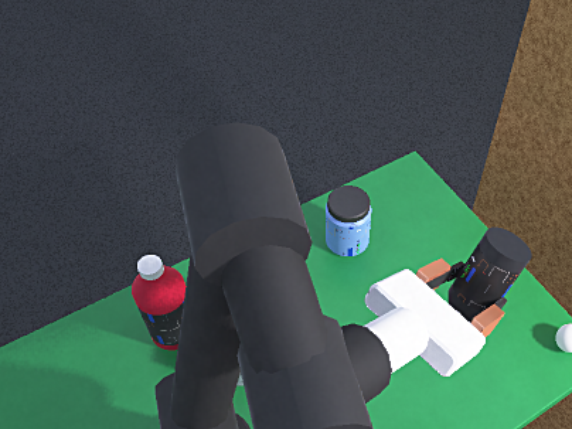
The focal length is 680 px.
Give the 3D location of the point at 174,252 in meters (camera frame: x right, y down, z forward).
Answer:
(-0.341, 0.123, 2.203)

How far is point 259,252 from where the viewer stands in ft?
1.60

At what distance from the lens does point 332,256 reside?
1086 millimetres

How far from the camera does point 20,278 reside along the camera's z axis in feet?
7.12

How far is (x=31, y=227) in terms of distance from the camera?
2.29 metres

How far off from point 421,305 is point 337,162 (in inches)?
71.38

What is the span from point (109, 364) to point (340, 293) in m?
0.34

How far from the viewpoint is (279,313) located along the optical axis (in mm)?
483

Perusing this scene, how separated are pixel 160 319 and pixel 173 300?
37 mm

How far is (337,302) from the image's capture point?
1.03 m

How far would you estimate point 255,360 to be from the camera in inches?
19.37

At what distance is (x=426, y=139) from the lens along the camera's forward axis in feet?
8.10

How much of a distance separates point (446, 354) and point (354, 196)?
1.549 ft

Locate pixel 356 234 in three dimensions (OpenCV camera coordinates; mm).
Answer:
(107, 30, 1034)

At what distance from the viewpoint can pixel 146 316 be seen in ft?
3.06

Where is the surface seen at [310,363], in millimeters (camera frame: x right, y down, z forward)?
(17, 106, 481)
